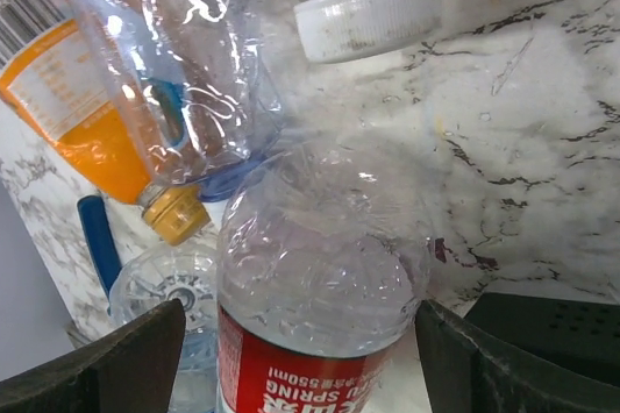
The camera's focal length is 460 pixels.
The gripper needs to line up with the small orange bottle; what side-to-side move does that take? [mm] Left by 101 millimetres.
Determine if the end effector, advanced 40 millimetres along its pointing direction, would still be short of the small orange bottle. Yes.
